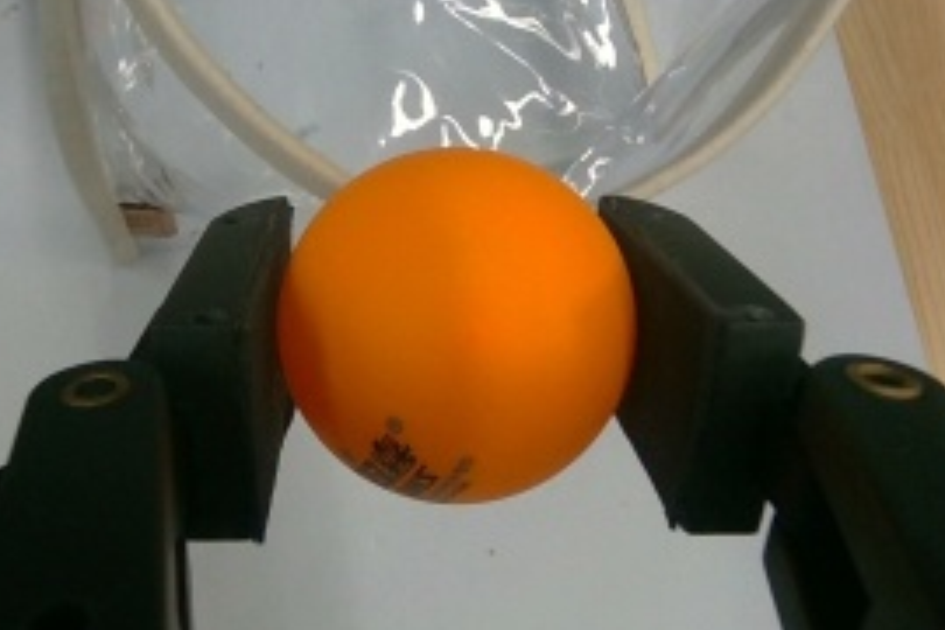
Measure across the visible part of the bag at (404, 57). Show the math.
Actual size ~ 15.6 cm
Edge pixels: (47, 57), (806, 57)
Apparent size = 806 - 47 = 759 px
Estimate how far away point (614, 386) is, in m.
0.088
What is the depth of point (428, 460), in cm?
8.4
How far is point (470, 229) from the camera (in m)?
0.085
